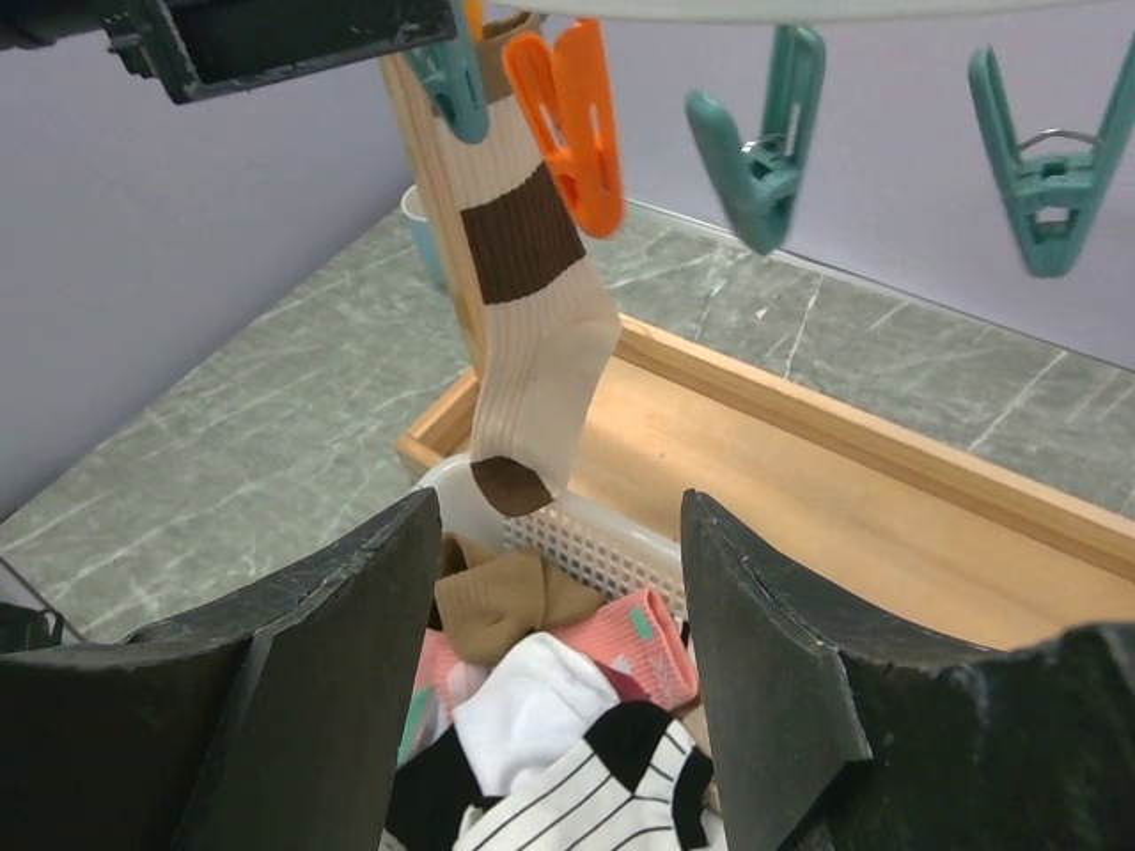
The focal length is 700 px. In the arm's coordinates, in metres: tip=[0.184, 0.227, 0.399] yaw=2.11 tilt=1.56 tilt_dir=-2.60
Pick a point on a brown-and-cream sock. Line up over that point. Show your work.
Brown-and-cream sock: pixel (554, 327)
Spot straight below the gripper: (644, 814)
Error right in the picture: about -0.033 m
Error up in the picture: about 0.229 m
Picture right, in the arm's axes = (cos(yaw), sin(yaw)) = (cos(2.11), sin(2.11)) = (-0.513, 0.858)
Picture up, in the arm's axes = (-sin(yaw), cos(yaw)) = (-0.858, -0.513)
Move = error right * picture right + error up * picture up = -0.033 * (-0.513, 0.858) + 0.229 * (-0.858, -0.513) = (-0.180, -0.146) m
Goal = tip + move = (0.184, 0.227) + (-0.180, -0.146) = (0.004, 0.081) m
Distance to move = sqrt((-0.180)^2 + (-0.146)^2) = 0.232 m
Already lined up (within 0.02 m)? 0.232 >= 0.02, so no
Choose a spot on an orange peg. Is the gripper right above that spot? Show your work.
Orange peg: pixel (561, 84)
Spot straight below the gripper: (644, 814)
Error right in the picture: about -0.012 m
Error up in the picture: about 0.270 m
Picture right, in the arm's axes = (cos(yaw), sin(yaw)) = (cos(2.11), sin(2.11)) = (-0.513, 0.858)
Picture up, in the arm's axes = (-sin(yaw), cos(yaw)) = (-0.858, -0.513)
Move = error right * picture right + error up * picture up = -0.012 * (-0.513, 0.858) + 0.270 * (-0.858, -0.513) = (-0.226, -0.149) m
Goal = tip + move = (0.184, 0.227) + (-0.226, -0.149) = (-0.042, 0.078) m
Distance to move = sqrt((-0.226)^2 + (-0.149)^2) = 0.271 m
Lined up (within 0.02 m)? 0.271 >= 0.02, so no
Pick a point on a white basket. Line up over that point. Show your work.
White basket: pixel (616, 557)
Spot straight below the gripper: (644, 814)
Error right in the picture: about -0.011 m
Error up in the picture: about 0.156 m
Picture right, in the arm's axes = (cos(yaw), sin(yaw)) = (cos(2.11), sin(2.11)) = (-0.513, 0.858)
Picture up, in the arm's axes = (-sin(yaw), cos(yaw)) = (-0.858, -0.513)
Move = error right * picture right + error up * picture up = -0.011 * (-0.513, 0.858) + 0.156 * (-0.858, -0.513) = (-0.128, -0.089) m
Goal = tip + move = (0.184, 0.227) + (-0.128, -0.089) = (0.056, 0.138) m
Distance to move = sqrt((-0.128)^2 + (-0.089)^2) = 0.156 m
Already lined up (within 0.02 m)? 0.156 >= 0.02, so no
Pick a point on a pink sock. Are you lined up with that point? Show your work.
Pink sock: pixel (632, 637)
Spot straight below the gripper: (644, 814)
Error right in the picture: about -0.004 m
Error up in the picture: about 0.111 m
Picture right, in the arm's axes = (cos(yaw), sin(yaw)) = (cos(2.11), sin(2.11)) = (-0.513, 0.858)
Picture up, in the arm's axes = (-sin(yaw), cos(yaw)) = (-0.858, -0.513)
Move = error right * picture right + error up * picture up = -0.004 * (-0.513, 0.858) + 0.111 * (-0.858, -0.513) = (-0.093, -0.060) m
Goal = tip + move = (0.184, 0.227) + (-0.093, -0.060) = (0.091, 0.167) m
Distance to move = sqrt((-0.093)^2 + (-0.060)^2) = 0.111 m
Lined up (within 0.02 m)? 0.111 >= 0.02, so no
